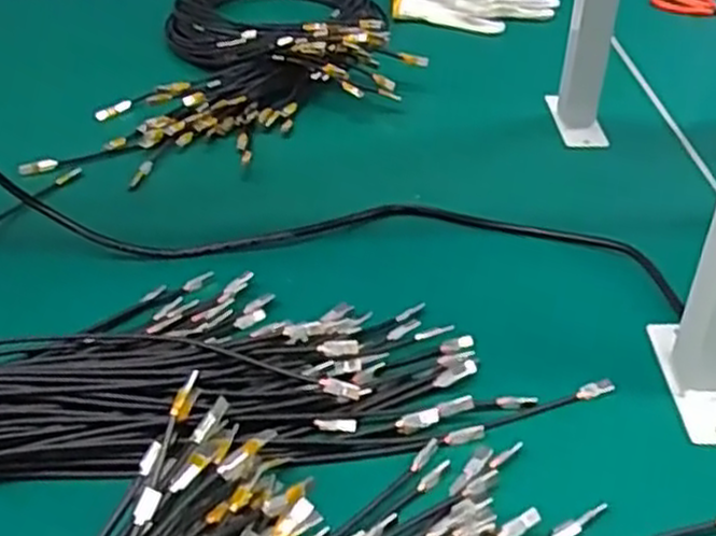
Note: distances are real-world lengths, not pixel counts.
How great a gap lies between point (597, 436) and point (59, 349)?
0.34m

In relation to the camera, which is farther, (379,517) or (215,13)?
(215,13)

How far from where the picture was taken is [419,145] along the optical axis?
2.530 feet

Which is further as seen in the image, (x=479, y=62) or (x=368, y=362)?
(x=479, y=62)

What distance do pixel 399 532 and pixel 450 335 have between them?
148 mm

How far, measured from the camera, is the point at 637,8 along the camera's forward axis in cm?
102.3

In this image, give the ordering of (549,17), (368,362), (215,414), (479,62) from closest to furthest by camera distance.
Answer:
(215,414) → (368,362) → (479,62) → (549,17)

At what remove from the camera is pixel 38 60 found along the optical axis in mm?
990

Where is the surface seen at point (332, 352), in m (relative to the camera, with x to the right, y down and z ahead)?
(-0.016, 0.051, 0.493)

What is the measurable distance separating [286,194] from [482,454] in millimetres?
330

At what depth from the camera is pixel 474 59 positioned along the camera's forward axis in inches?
34.67

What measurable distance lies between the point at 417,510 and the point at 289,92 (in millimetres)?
496

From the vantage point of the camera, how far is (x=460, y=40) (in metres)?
0.93

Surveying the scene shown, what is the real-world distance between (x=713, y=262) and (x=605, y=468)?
0.427ft

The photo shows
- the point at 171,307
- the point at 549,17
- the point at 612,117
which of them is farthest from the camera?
the point at 549,17

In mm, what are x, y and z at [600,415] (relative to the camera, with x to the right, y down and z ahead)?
(145, 88, 492)

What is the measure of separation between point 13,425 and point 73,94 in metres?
0.67

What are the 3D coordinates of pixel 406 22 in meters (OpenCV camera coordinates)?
(0.059, -0.297, 0.972)

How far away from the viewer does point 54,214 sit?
2.154 ft

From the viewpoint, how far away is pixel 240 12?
3.364 ft

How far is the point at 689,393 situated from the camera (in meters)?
0.50

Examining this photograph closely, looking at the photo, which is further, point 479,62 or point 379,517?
point 479,62

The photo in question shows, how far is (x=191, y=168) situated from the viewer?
0.74 metres
